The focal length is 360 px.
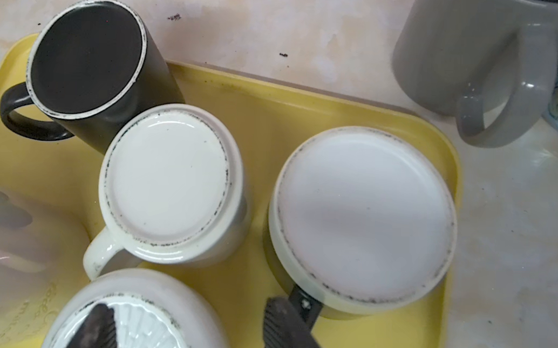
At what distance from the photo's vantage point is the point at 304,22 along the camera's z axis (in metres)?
0.306

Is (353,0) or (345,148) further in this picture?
(353,0)

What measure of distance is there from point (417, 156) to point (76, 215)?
0.770ft

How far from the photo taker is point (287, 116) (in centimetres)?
28.3

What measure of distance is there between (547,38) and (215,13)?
0.733 ft

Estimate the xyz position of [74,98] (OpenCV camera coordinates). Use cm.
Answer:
(-11.6, -3.9, 18.3)

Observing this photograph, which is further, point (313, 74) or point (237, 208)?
point (313, 74)

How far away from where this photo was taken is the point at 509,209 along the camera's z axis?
0.894 feet

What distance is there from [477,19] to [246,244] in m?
0.179

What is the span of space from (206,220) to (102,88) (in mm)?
90

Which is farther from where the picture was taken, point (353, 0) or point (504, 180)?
point (353, 0)

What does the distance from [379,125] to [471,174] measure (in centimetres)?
6.1

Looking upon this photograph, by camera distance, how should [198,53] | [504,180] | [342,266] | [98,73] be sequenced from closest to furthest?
[342,266] < [98,73] < [504,180] < [198,53]

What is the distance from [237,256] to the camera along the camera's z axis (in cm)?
25.9

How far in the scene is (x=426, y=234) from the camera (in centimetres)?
16.3

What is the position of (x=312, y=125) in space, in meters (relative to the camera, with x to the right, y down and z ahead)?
(0.022, -0.035, 0.282)

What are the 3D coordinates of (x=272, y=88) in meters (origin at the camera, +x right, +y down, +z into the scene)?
(-0.007, -0.062, 0.279)

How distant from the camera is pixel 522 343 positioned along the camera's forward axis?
0.255 metres

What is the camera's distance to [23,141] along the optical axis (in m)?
0.275

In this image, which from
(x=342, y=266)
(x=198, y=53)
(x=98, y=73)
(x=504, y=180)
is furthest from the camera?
(x=198, y=53)

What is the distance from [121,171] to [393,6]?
0.249 metres

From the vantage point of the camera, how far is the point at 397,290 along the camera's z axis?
15.8 centimetres

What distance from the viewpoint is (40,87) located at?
185mm
